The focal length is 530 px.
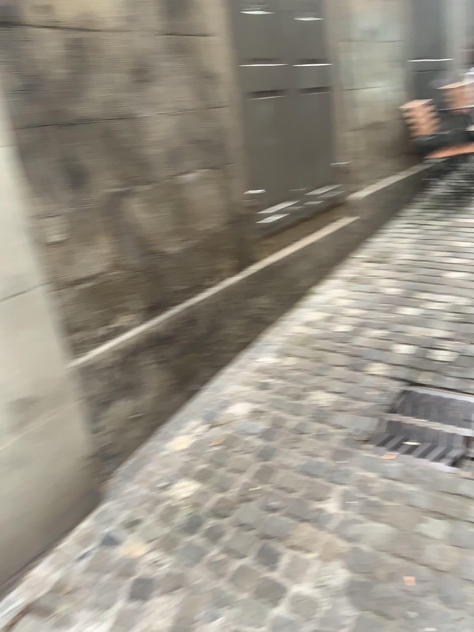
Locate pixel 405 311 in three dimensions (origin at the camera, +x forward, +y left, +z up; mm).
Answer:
(3100, -998, -12)

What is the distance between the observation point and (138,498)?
2.11 metres

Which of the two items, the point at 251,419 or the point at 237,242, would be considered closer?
the point at 251,419

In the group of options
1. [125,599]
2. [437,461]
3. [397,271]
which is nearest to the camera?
[125,599]

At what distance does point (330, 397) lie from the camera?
8.14 feet

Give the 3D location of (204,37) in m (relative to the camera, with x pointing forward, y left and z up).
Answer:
(2.55, 0.15, 1.32)

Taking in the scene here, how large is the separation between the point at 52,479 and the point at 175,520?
479 mm

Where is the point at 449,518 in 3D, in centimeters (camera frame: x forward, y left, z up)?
(172, -70, -69)

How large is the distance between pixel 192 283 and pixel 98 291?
0.60m

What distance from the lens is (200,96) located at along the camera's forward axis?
256cm

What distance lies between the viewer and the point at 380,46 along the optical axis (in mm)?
4371

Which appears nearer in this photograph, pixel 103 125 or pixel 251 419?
pixel 103 125

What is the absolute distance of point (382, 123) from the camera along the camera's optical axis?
4.51 metres

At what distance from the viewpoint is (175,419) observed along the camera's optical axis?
253cm

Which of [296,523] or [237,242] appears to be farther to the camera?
[237,242]

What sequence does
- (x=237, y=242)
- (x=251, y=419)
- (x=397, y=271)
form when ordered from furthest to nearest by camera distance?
(x=397, y=271)
(x=237, y=242)
(x=251, y=419)

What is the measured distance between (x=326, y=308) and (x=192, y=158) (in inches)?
50.6

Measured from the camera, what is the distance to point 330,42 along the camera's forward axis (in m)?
3.60

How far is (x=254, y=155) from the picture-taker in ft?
9.78

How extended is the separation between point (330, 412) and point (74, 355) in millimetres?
1150

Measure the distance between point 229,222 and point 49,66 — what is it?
4.00ft

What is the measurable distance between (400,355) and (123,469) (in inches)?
57.8

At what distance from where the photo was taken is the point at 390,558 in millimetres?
1637
